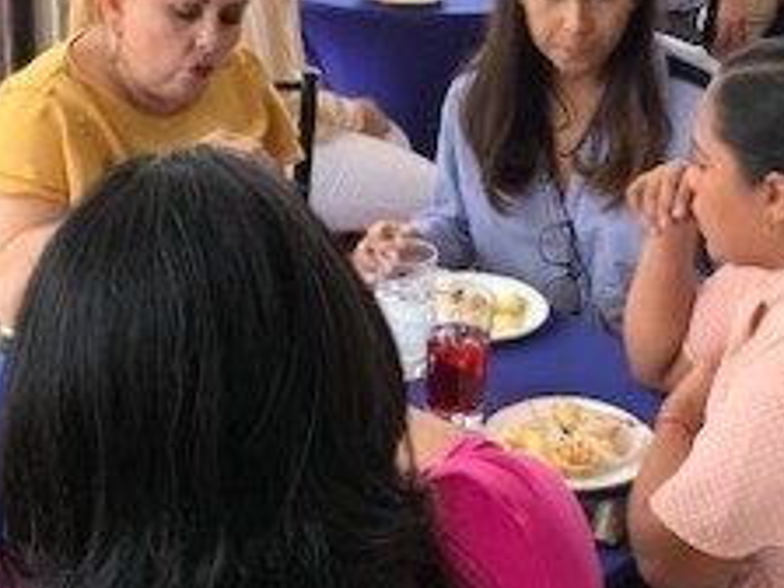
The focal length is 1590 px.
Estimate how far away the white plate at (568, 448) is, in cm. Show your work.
Opposite edges: (496, 411), (632, 479)
True size ≈ 17.0 cm
Size in the image = √((632 − 496)² + (479 − 411)²) = 152 px
Depth = focal length × true size / size in the image = 1590 × 17.0 / 152 = 177.8 cm
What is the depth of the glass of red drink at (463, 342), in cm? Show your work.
Opposite edges: (467, 282), (449, 420)
True size ≈ 15.8 cm
Size in the image = √((467 − 449)² + (420 − 282)²) = 139 px
Depth = focal length × true size / size in the image = 1590 × 15.8 / 139 = 180.7 cm
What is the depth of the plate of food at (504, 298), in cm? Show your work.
Opposite edges: (434, 280), (548, 320)
True size ≈ 15.9 cm
Size in the image = √((548 − 434)² + (320 − 280)²) = 121 px
Depth = focal length × true size / size in the image = 1590 × 15.9 / 121 = 208.9 cm
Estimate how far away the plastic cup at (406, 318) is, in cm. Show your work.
Opposite edges: (419, 238), (407, 381)
True size ≈ 17.6 cm
Size in the image = √((419 − 407)² + (381 − 238)²) = 144 px
Depth = focal length × true size / size in the image = 1590 × 17.6 / 144 = 194.3 cm
